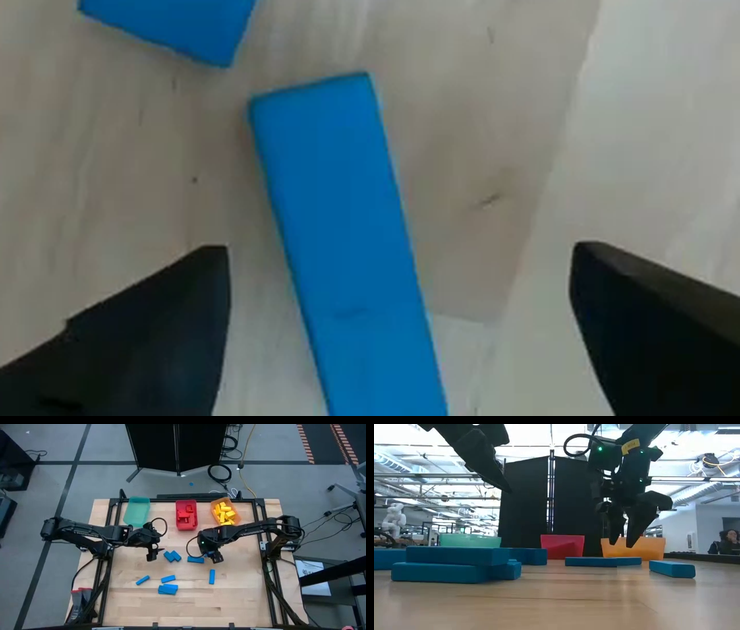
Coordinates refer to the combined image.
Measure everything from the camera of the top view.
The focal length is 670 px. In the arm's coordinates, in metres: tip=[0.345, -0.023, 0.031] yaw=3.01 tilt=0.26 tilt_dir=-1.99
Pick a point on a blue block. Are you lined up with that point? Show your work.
Blue block: at (347, 259)
Where the gripper would land: (384, 238)
Gap right in the picture ≈ -0.008 m
Gap up in the picture ≈ -0.004 m
Picture right, in the arm's axes = (cos(yaw), sin(yaw)) = (cos(3.01), sin(3.01)) = (-0.991, 0.131)
Picture up, in the arm's axes = (-sin(yaw), cos(yaw)) = (-0.131, -0.991)
Move = gap right × picture right + gap up × picture up = -0.008 × (-0.991, 0.131) + (-0.004) × (-0.131, -0.991) = (0.008, 0.003) m
New position = tip + move = (0.345, -0.023) + (0.008, 0.003) = (0.353, -0.020) m
Length of the move = √(0.008² + 0.003²) = 0.009 m
Lined up (within 0.02 m)? 0.009 < 0.02, so yes
